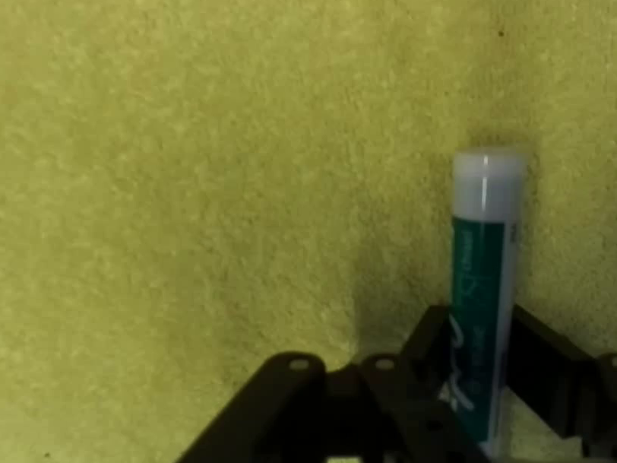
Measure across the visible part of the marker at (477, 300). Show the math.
True size: about 1.7 cm
Endpoints: (450, 300), (513, 302)
Apparent size = sqrt((513 - 450)^2 + (302 - 300)^2) = 63 px
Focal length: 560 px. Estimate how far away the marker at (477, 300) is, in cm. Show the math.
Distance = focal length * true size / apparent size = 560 * 1.7 / 63 = 15.1 cm
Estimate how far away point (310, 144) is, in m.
0.159
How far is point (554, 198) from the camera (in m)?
0.166
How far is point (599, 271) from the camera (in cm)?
17.4
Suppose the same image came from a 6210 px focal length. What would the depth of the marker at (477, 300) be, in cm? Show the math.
Distance = focal length * true size / apparent size = 6210 * 1.7 / 63 = 167.6 cm
